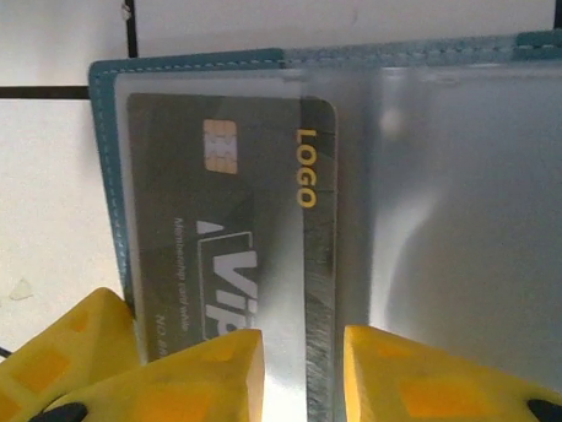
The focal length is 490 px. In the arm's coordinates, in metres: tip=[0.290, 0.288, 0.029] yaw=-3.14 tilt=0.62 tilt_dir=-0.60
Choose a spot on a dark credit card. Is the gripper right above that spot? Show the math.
Dark credit card: pixel (232, 231)
Where the gripper would land: (322, 336)
Error right in the image ≈ -0.021 m
Error up in the image ≈ 0.021 m
Image right, in the arm's axes = (cos(yaw), sin(yaw)) = (cos(-3.14), sin(-3.14)) = (-1.000, -0.002)
Image up, in the arm's axes = (-sin(yaw), cos(yaw)) = (0.002, -1.000)
Move = error right · image right + error up · image up = -0.021 · (-1.000, -0.002) + 0.021 · (0.002, -1.000) = (0.021, -0.021) m
Goal = tip + move = (0.290, 0.288) + (0.021, -0.021) = (0.311, 0.267) m
Distance to move = √(0.021² + (-0.021)²) = 0.030 m
Lined up (within 0.02 m)? 0.030 ≥ 0.02, so no
